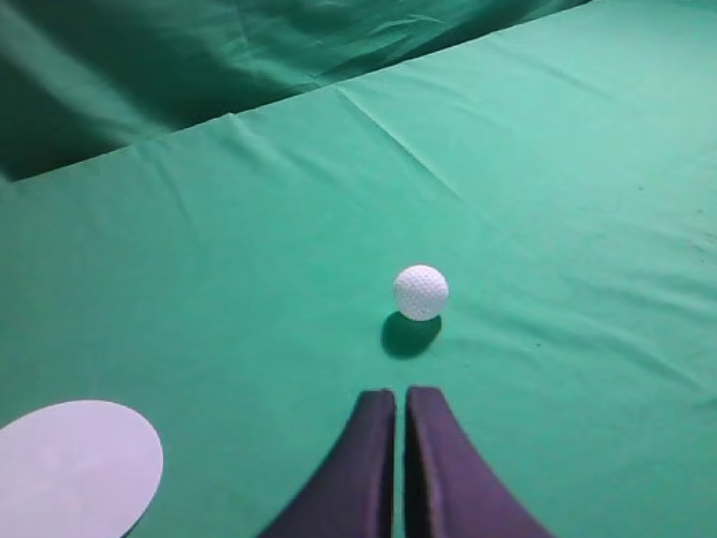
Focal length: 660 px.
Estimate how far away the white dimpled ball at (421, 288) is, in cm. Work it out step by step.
True size ≈ 3.7 cm
Edge pixels: (421, 266), (421, 320)
Size in the image = 320 − 266 = 54 px
Depth = focal length × true size ÷ size in the image = 660 × 3.7 ÷ 54 = 45.2 cm
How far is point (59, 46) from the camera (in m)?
0.66
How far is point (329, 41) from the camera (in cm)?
79.8
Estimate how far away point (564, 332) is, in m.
0.46
